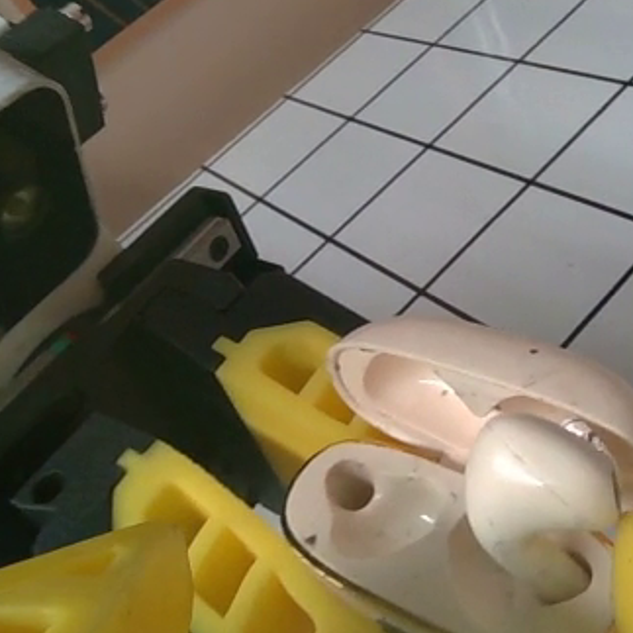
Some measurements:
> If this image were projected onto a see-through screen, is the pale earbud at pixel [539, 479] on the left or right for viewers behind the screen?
left
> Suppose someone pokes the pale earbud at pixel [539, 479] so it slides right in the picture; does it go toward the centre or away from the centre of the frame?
away from the centre
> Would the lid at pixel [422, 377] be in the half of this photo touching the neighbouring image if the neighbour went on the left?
no
